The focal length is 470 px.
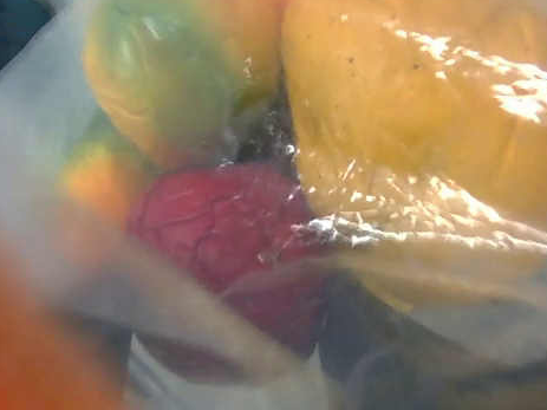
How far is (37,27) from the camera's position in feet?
1.123

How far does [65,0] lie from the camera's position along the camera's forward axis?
0.344m

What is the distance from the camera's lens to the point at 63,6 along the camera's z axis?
0.345 metres

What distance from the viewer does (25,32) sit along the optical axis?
33.4cm
